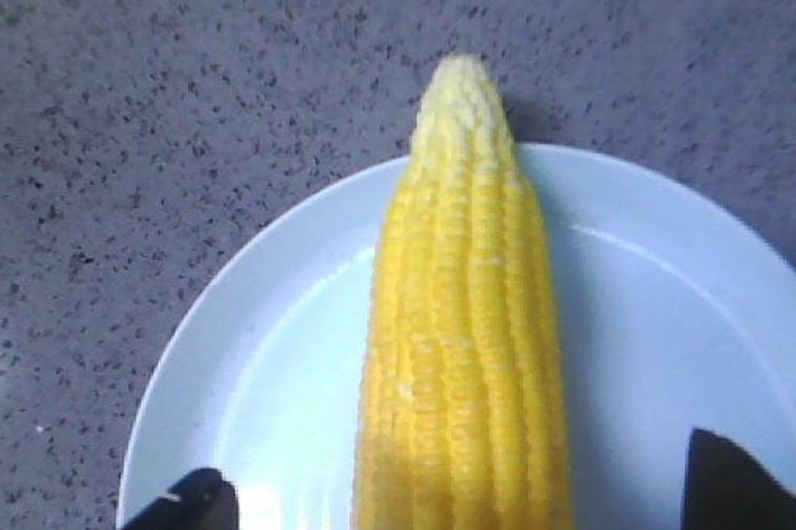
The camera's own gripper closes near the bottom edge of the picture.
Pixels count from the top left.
The side-to-side move that centers the gripper on the plate at pixel column 691, row 311 is 0.057 meters right.
Counting only the direction the gripper points, the plate at pixel column 691, row 311 is ahead of the jaw tips by 0.086 meters.
Measured from the camera, the corn at pixel column 464, row 422 is 0.158 meters away.
